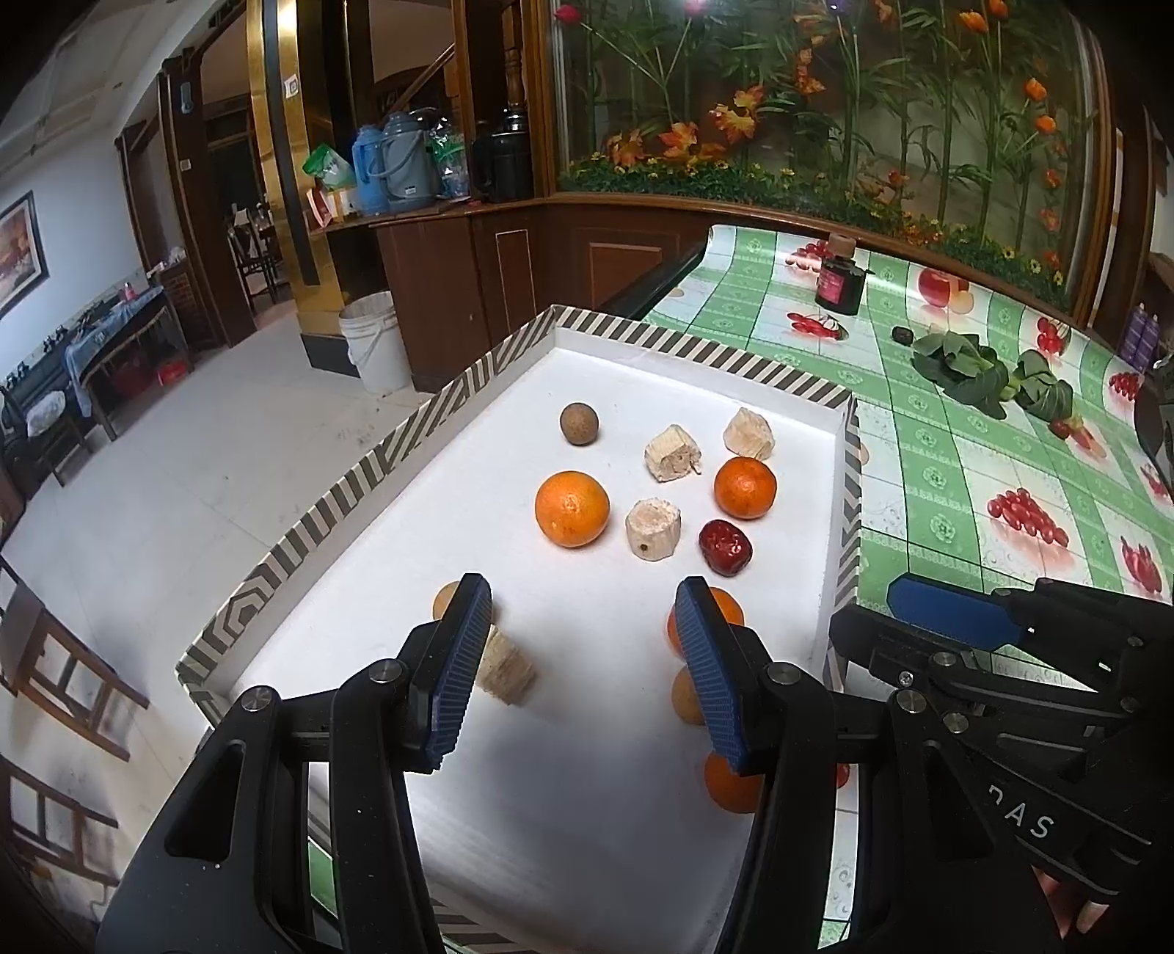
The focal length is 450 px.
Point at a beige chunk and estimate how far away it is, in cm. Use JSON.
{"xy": [670, 455], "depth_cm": 22.9}
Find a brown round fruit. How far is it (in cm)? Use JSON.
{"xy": [682, 704], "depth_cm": 14.5}
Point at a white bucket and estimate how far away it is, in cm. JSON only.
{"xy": [368, 323], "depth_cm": 157.8}
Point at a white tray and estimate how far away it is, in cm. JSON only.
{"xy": [569, 826], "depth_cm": 12.4}
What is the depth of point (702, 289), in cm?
48.2
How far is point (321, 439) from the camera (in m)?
1.578
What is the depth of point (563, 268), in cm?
136.5
